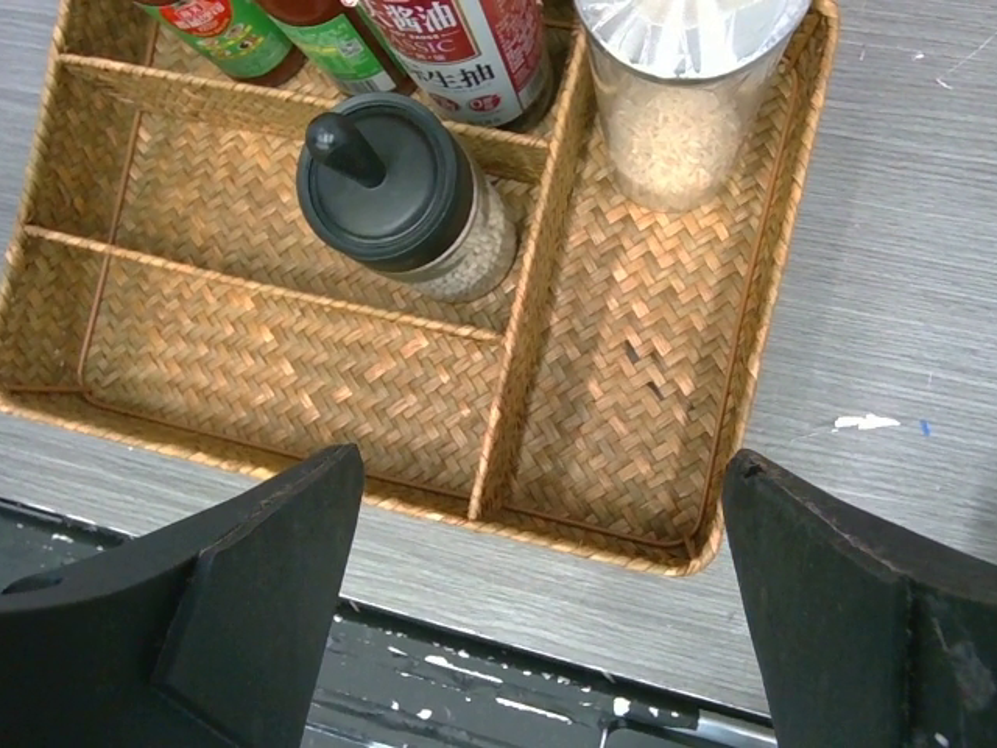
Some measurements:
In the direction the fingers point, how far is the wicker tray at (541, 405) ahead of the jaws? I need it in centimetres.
12.9
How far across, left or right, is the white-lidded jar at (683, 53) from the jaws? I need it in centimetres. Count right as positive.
4.0
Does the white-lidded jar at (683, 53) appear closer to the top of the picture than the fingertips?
yes
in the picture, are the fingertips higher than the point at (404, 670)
yes
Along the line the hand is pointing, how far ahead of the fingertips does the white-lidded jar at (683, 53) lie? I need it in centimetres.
10.5
